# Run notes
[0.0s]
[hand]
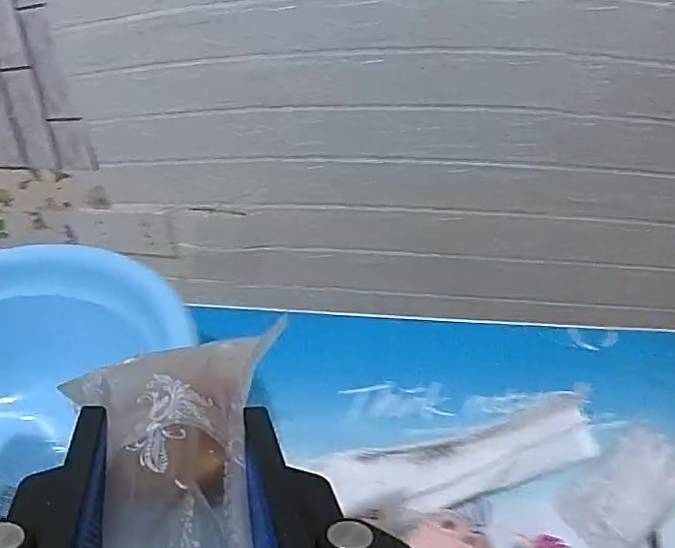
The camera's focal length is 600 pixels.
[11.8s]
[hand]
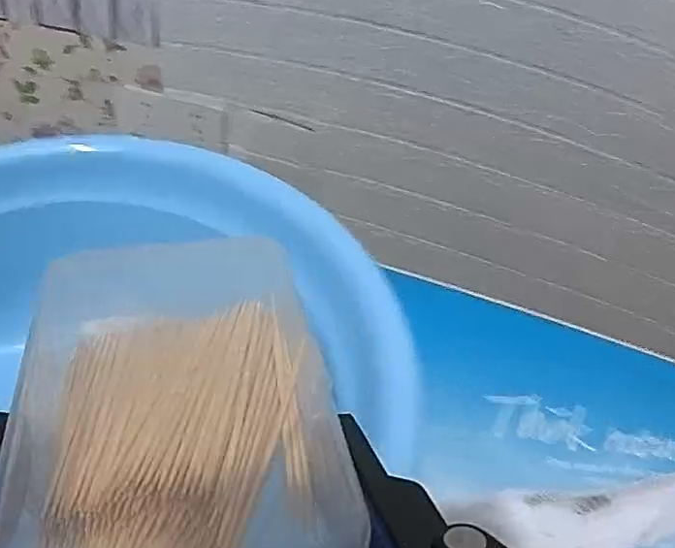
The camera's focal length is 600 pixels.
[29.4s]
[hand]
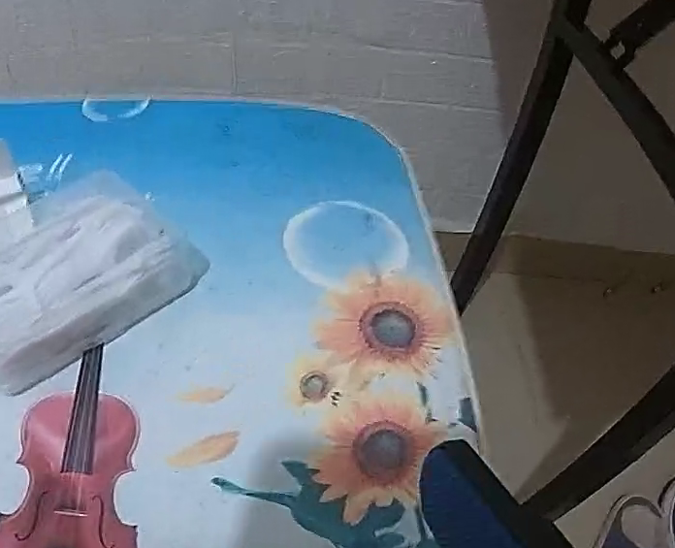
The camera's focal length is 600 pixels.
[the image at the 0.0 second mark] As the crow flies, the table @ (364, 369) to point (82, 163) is 70.6 cm.
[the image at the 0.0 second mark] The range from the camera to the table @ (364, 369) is 37.6 cm.
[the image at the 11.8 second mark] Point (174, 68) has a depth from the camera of 80.1 cm.
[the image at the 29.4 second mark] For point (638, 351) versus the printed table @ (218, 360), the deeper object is point (638, 351).
